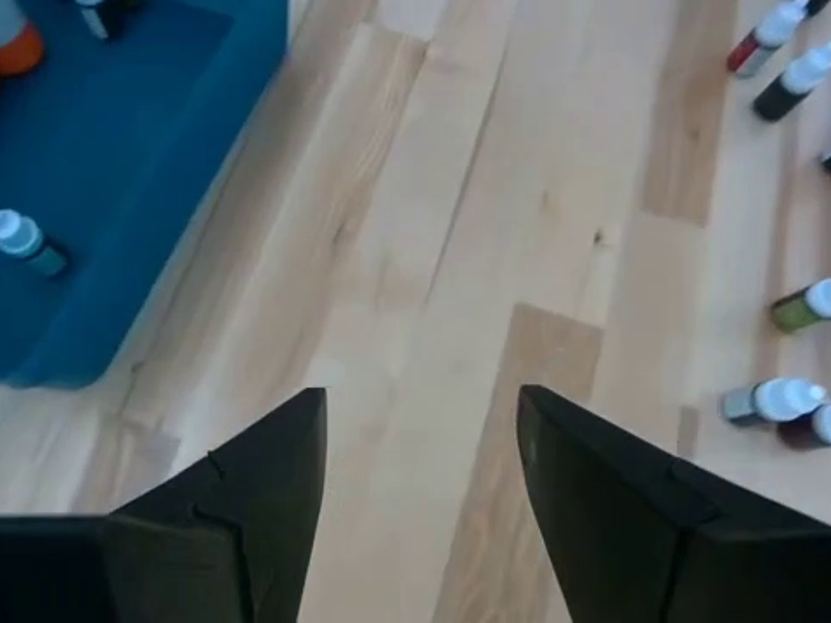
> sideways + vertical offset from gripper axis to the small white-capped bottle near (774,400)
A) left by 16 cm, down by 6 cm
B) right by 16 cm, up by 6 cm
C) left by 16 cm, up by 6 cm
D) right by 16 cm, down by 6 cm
D)
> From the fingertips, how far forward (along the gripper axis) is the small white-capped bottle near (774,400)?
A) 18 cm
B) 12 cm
B)
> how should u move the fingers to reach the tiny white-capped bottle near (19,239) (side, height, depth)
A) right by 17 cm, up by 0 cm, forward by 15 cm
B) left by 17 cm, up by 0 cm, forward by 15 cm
B)
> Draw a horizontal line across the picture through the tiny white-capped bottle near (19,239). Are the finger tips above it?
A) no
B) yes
A)
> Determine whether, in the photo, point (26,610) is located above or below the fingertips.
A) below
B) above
A)
